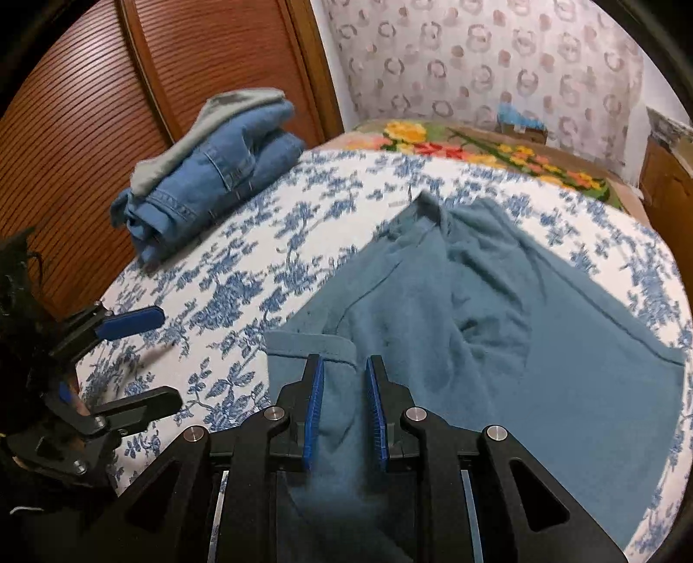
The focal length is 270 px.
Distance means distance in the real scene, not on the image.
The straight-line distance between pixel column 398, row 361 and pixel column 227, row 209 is 23.6 cm.
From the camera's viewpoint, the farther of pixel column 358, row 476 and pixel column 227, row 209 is pixel column 227, row 209.
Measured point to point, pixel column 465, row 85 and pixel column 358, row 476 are 213.9 cm apart.
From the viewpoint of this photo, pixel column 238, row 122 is 22.7 cm away.
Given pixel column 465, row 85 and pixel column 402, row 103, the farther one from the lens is pixel column 402, row 103.
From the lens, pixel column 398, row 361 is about 12.2 cm away.
